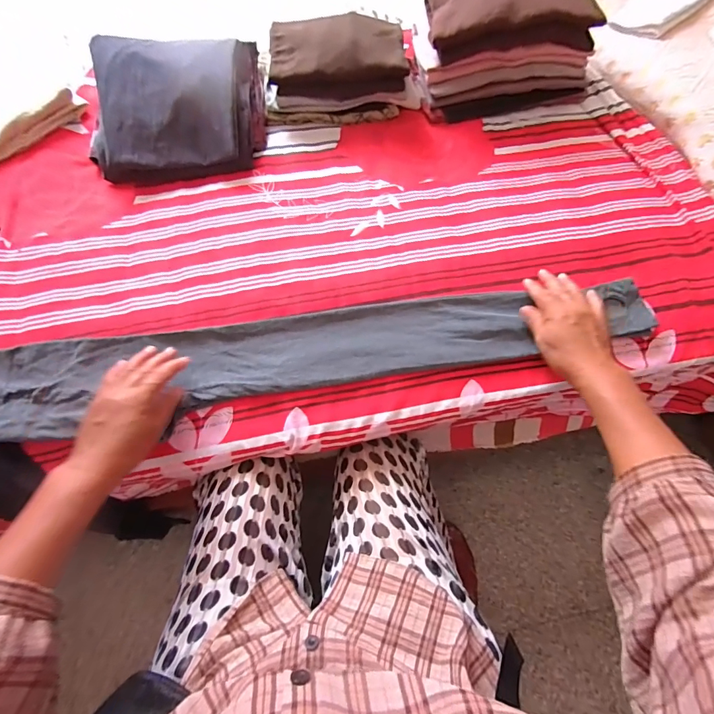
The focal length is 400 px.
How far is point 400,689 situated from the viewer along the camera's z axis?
0.838ft

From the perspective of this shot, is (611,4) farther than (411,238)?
Yes

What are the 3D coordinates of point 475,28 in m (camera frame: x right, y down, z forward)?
(0.189, -0.525, 0.632)

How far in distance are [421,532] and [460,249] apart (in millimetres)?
397

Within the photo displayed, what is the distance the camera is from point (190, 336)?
544 millimetres

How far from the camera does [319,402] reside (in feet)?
1.678

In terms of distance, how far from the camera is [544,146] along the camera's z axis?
0.697m

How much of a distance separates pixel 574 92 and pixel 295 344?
0.700 metres

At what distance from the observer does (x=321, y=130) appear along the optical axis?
0.730 m

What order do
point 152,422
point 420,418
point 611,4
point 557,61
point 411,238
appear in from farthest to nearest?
point 611,4, point 557,61, point 411,238, point 420,418, point 152,422

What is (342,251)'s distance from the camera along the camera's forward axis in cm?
59.7

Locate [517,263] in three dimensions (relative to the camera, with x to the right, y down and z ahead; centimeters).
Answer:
(23.5, -13.7, 57.9)

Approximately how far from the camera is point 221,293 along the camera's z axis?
0.569 metres

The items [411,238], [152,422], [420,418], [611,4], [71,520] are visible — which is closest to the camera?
[71,520]

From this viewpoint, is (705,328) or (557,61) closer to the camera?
(705,328)

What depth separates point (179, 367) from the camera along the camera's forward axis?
481mm

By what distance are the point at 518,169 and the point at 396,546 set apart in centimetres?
62.2

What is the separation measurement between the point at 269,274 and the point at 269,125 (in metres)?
0.334

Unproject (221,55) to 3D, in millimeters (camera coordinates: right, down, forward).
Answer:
(-222, -495, 649)

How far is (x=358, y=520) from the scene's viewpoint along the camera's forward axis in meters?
0.497

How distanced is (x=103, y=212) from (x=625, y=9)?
1033 millimetres

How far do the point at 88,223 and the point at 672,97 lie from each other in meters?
0.980
